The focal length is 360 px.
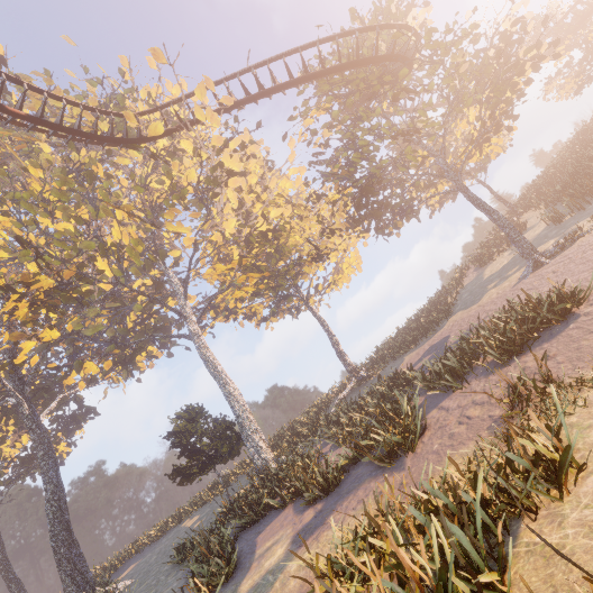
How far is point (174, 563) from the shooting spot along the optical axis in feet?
59.7

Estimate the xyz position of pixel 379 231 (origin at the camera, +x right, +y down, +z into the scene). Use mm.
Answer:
(5908, -4684, 25862)

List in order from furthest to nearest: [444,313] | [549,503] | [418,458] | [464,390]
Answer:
[444,313], [464,390], [418,458], [549,503]

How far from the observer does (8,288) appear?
19554mm

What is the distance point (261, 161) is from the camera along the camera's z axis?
30.9 m

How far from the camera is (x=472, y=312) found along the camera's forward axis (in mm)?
22261

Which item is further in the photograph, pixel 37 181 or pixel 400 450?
pixel 37 181

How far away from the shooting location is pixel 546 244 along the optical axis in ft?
74.8

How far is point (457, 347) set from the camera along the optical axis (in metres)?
16.1

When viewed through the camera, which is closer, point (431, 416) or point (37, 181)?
point (431, 416)

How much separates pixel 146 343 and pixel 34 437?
1099cm

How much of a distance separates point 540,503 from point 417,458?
4.49 metres

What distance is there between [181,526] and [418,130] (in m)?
31.7

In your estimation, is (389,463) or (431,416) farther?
(431,416)

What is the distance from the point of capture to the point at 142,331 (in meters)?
32.8

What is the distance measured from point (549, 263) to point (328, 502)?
1628 cm

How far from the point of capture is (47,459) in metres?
23.7

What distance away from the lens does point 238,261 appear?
86.2 ft

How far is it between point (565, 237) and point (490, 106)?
8.81 meters

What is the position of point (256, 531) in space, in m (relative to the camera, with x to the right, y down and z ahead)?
(-1.56, 9.08, 14.15)

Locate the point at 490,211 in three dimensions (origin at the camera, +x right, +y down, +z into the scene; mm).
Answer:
(11559, -5107, 21649)

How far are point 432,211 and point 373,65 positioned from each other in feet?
74.7

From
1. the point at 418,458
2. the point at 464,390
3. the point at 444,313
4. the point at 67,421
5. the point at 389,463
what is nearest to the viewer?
the point at 418,458
